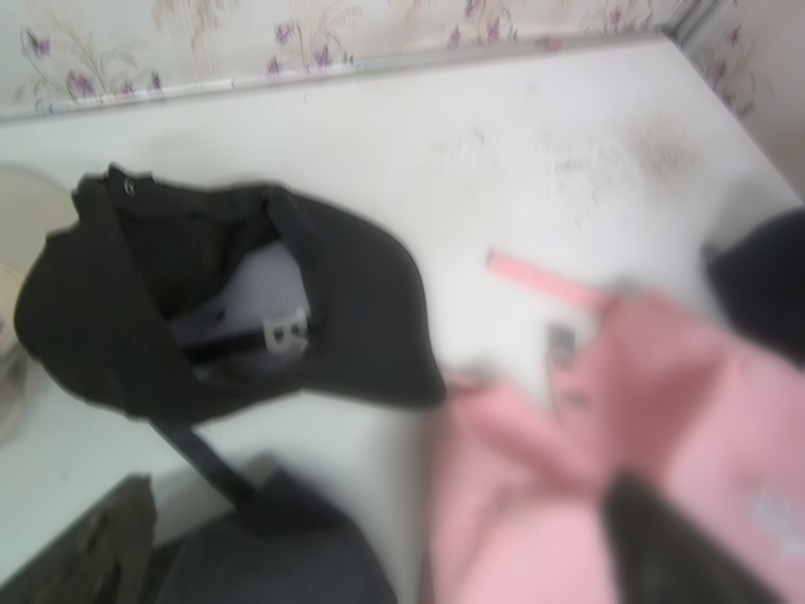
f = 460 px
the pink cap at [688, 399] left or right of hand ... Right.
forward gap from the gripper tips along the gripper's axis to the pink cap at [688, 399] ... 169 mm.
